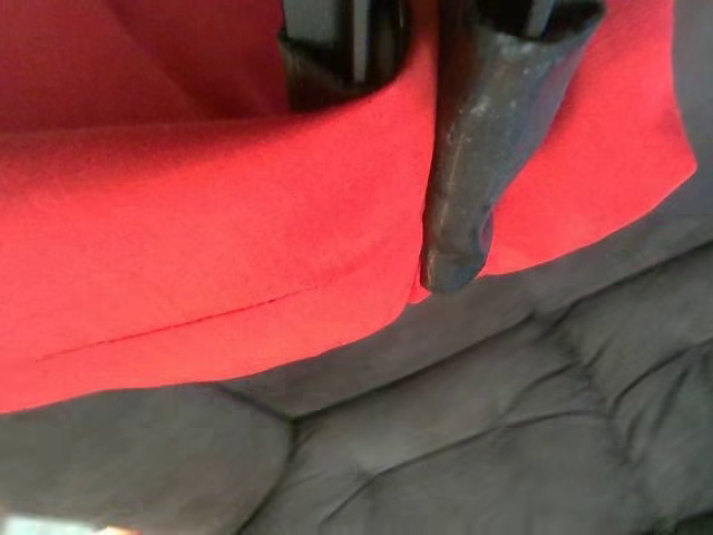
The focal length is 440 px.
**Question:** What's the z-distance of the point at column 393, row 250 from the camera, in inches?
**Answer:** 2.7 in

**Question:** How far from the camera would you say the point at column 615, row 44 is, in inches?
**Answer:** 2.7 in

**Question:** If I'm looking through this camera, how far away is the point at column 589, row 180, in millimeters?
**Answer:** 85 mm

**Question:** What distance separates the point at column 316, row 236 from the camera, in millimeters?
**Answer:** 60 mm

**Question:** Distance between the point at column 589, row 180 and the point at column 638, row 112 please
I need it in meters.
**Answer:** 0.014 m

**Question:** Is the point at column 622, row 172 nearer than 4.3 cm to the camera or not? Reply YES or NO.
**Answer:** NO

